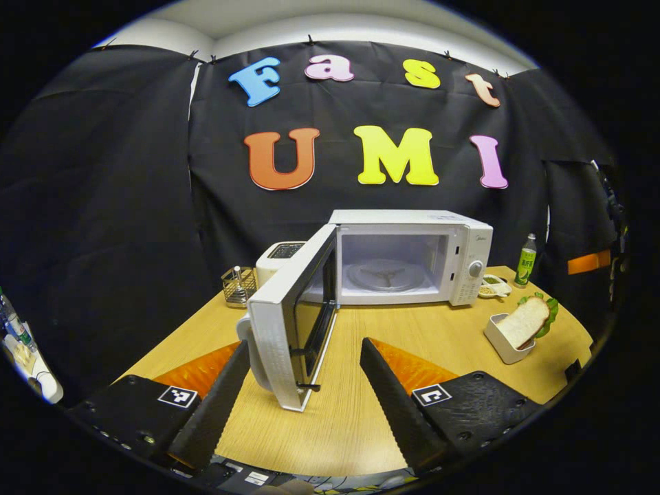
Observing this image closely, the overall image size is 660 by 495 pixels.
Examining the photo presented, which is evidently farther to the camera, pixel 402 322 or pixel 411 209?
pixel 411 209

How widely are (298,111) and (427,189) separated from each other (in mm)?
619

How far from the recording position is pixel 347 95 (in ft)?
2.282

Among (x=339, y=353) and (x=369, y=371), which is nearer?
(x=369, y=371)

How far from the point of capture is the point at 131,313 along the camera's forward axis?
0.512 metres

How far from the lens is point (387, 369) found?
10.1cm

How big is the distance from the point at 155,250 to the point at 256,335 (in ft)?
2.391

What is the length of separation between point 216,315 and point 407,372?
1.678ft

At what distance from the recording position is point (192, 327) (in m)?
0.409

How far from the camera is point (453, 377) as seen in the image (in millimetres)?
84

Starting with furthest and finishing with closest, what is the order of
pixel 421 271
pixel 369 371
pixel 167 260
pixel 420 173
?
pixel 420 173
pixel 167 260
pixel 421 271
pixel 369 371

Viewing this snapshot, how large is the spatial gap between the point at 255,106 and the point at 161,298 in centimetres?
96.0

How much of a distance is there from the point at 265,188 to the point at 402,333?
71.2 centimetres

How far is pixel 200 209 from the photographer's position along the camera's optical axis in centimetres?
78.1

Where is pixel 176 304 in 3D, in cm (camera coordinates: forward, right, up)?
(69.8, -61.3, -26.4)

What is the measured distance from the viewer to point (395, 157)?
2.500 feet

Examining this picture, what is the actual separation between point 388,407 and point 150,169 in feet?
3.034

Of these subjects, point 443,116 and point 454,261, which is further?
point 443,116

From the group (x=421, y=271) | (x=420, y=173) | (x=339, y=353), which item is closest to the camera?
(x=339, y=353)

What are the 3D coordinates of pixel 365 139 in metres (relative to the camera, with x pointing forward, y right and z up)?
(0.746, 0.145, 0.468)

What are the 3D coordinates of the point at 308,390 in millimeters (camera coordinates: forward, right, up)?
(256, -26, -238)

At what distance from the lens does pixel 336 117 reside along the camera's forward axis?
28.48 inches

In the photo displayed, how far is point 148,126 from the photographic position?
1.587 ft
